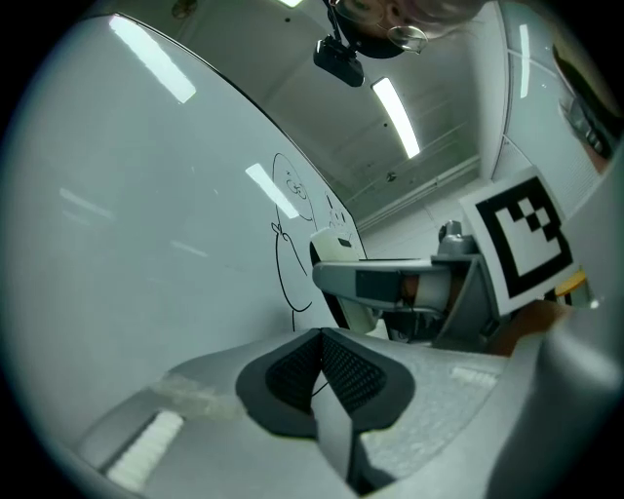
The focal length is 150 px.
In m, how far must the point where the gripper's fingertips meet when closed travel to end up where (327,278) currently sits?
0.033

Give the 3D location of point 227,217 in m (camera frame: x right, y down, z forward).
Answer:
(-0.084, -0.033, 0.129)

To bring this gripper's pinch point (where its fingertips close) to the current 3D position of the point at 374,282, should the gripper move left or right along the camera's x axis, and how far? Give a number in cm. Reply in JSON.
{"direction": "right", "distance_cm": 3.3}

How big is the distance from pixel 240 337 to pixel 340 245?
4.62 inches

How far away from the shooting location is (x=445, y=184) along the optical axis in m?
2.051

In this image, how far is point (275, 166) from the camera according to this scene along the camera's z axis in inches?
10.38

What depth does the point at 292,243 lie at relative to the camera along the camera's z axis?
8.44 inches

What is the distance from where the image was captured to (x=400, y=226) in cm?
259.7

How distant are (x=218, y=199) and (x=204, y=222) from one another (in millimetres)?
35

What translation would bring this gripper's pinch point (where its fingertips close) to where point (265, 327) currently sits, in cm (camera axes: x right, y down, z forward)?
(-5.1, 1.5, 0.9)

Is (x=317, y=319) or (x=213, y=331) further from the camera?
(x=317, y=319)

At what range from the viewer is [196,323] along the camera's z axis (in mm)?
74

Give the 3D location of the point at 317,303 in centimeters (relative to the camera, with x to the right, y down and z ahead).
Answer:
(0.5, 7.5, 20.5)

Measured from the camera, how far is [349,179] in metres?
2.441

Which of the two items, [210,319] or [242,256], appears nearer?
[210,319]

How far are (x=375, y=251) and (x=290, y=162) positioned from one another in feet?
9.297

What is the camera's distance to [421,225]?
2.307 meters

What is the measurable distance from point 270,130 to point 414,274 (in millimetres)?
462

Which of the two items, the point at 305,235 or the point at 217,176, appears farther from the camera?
the point at 305,235

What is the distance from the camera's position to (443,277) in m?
0.071

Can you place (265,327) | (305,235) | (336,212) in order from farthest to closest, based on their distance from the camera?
(336,212) → (305,235) → (265,327)

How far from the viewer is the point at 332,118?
5.017 feet

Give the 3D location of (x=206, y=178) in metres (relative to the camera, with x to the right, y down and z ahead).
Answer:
(-0.107, -0.073, 0.119)

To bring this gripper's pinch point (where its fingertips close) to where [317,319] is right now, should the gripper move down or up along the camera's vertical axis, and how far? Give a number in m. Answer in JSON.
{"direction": "down", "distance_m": 0.039}

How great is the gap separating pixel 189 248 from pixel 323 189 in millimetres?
528

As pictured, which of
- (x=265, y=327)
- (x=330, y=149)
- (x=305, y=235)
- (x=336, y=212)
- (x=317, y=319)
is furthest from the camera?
(x=330, y=149)

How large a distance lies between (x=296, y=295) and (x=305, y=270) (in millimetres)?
49
